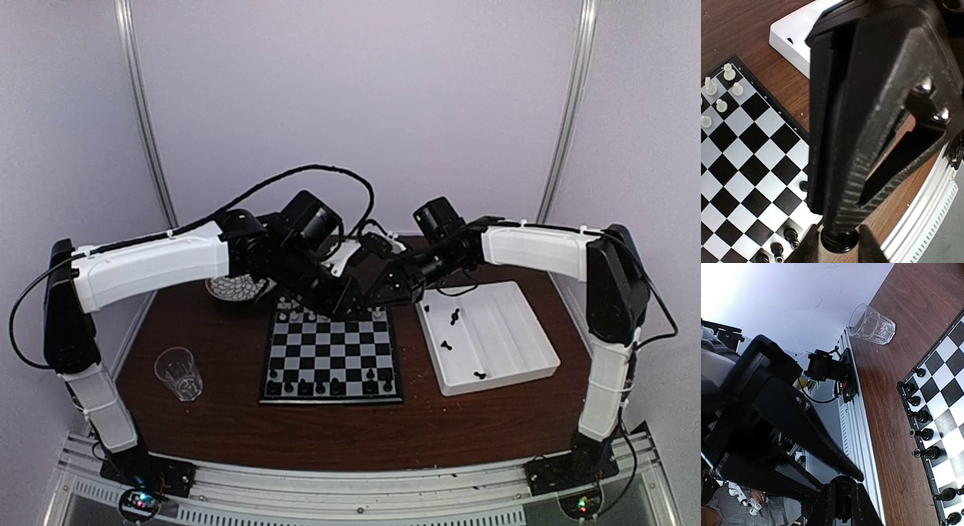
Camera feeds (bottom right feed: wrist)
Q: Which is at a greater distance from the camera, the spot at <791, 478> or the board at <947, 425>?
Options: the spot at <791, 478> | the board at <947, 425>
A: the board at <947, 425>
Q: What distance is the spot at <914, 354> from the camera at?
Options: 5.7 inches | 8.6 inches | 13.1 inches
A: 13.1 inches
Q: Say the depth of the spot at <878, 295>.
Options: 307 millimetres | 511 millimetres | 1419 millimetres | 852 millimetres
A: 511 millimetres
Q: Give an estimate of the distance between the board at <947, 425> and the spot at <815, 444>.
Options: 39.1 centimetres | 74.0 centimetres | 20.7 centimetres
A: 20.7 centimetres
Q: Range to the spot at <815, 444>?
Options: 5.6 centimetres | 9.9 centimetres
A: 9.9 centimetres
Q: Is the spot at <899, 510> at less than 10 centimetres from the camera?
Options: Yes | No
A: No
